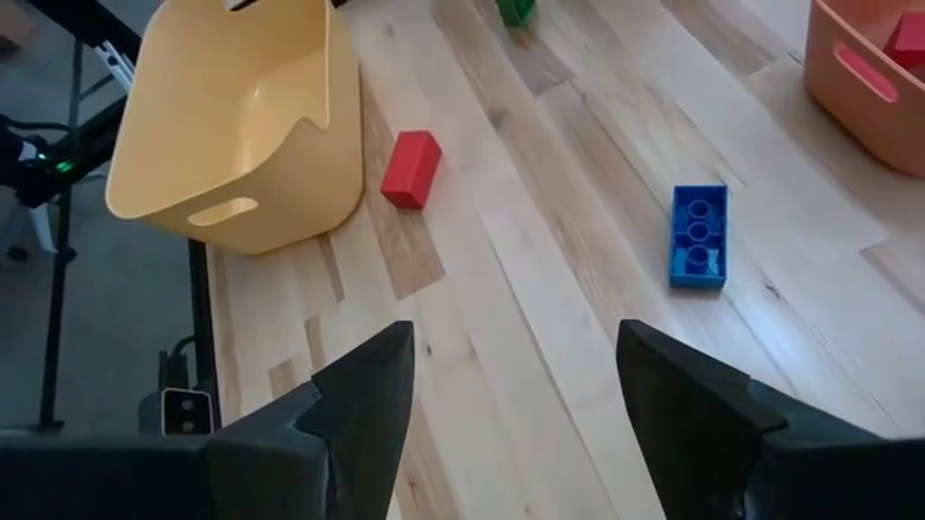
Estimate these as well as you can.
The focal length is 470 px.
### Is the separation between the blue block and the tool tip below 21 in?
Yes

